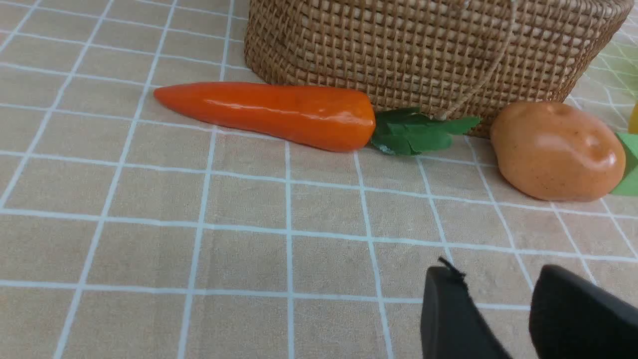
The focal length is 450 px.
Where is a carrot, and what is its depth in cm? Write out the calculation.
Position in the image: (317, 116)
Opposite edges: (157, 99), (457, 133)
Size in the image = √((457 − 157)² + (133 − 99)²) = 302 px
Actual size ≈ 20.9 cm
Depth = focal length × actual size ÷ size in the image = 450 × 20.9 ÷ 302 = 31.1 cm
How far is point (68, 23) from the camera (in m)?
0.36
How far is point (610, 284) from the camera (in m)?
0.29
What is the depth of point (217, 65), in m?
0.36
